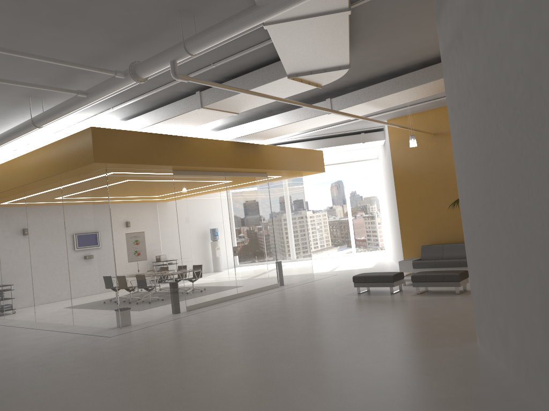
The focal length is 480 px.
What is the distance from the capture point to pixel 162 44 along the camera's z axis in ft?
22.5

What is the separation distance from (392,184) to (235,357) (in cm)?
966

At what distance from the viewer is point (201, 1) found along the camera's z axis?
18.8 ft

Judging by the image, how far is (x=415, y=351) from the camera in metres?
5.80

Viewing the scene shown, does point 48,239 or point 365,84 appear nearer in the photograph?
point 365,84

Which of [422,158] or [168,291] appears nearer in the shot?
[168,291]

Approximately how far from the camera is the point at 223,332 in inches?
321

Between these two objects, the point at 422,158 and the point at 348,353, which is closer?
the point at 348,353

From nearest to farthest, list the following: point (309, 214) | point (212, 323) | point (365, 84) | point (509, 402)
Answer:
1. point (509, 402)
2. point (212, 323)
3. point (365, 84)
4. point (309, 214)

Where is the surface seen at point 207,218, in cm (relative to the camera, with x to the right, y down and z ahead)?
(-166, 31, 1172)

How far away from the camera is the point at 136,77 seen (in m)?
6.59

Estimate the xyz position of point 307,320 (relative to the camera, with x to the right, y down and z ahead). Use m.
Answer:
(0.58, 2.04, 8.38)

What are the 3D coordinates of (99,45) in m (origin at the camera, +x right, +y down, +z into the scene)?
(-2.46, -2.24, 6.67)

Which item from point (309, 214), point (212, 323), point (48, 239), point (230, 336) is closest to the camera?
point (230, 336)

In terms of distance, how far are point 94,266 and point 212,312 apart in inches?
107

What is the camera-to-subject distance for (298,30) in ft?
19.4

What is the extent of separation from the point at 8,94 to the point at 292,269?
28.5 feet

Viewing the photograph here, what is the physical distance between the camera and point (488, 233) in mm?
4881

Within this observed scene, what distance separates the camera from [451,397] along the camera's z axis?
428 centimetres

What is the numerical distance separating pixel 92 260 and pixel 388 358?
22.7ft

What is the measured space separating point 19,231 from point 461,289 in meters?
10.8

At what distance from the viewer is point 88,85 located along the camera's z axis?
8.26m

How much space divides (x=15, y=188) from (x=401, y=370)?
9921 millimetres
